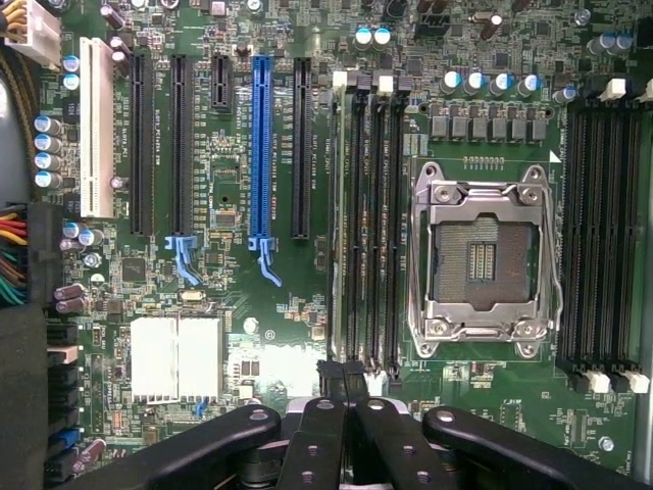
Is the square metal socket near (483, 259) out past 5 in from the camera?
Yes.
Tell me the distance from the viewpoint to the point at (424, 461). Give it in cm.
8.0 cm.
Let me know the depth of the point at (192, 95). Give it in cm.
20.6 cm.
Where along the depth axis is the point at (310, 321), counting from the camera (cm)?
21.3 cm.
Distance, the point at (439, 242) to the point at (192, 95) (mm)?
149 mm.
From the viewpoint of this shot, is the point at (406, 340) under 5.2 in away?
No.
